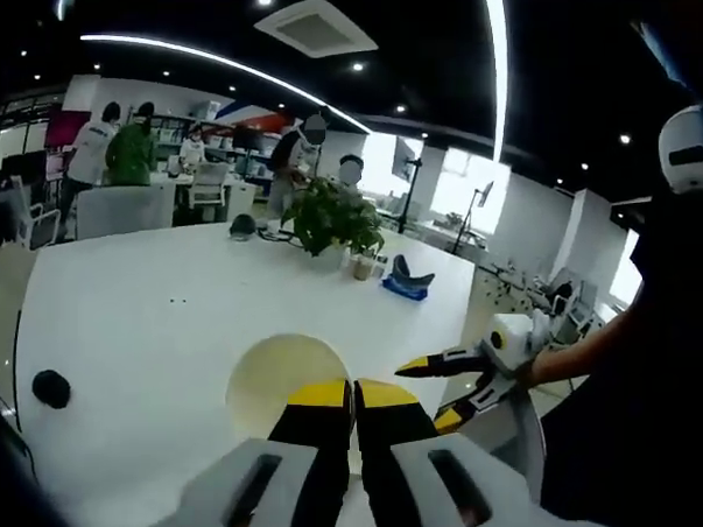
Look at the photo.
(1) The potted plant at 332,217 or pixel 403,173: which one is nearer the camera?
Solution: The potted plant at 332,217 is closer to the camera.
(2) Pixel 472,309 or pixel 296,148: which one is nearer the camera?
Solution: Pixel 296,148 is closer to the camera.
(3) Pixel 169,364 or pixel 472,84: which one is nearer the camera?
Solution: Pixel 169,364 is closer to the camera.
